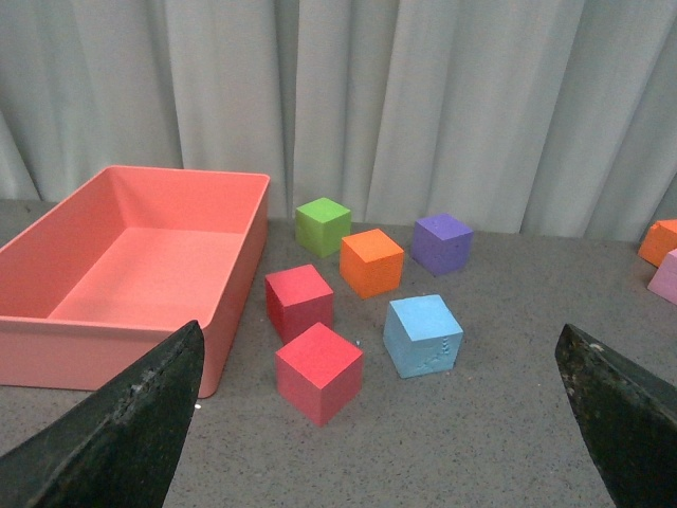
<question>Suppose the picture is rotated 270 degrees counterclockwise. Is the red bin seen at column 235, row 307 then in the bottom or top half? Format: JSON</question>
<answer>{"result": "top"}</answer>
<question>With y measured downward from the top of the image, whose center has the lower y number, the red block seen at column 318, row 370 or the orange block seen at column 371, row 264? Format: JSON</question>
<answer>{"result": "the orange block"}</answer>
